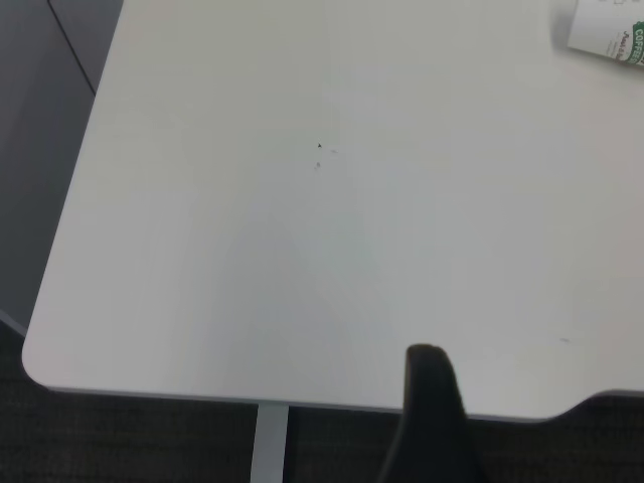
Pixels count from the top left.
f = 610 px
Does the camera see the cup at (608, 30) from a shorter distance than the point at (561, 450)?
yes
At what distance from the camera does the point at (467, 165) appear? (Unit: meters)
0.557 meters
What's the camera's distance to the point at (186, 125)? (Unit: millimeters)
581 millimeters
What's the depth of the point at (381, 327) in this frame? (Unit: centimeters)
49.0 centimeters
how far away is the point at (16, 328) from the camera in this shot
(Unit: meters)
1.060 meters
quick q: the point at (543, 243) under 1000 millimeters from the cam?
yes
